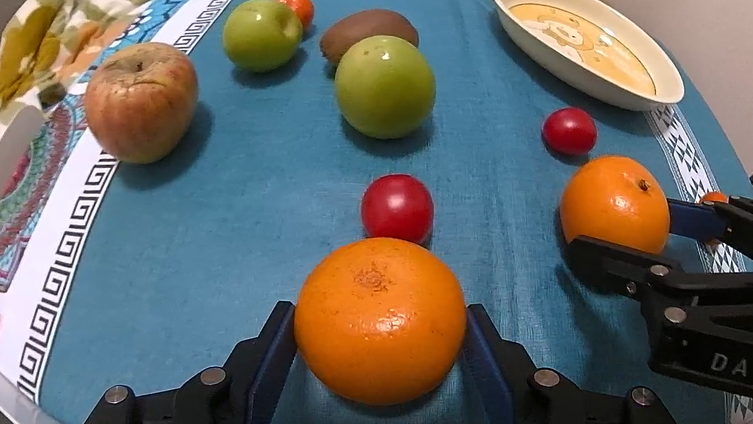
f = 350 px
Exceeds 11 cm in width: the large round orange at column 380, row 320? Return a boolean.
false
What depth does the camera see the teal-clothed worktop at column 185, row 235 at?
6.0 in, roughly.
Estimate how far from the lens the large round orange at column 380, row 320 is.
It's roughly 3.7 in from the lens.
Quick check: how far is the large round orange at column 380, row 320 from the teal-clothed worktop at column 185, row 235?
It comes to 4.5 in.
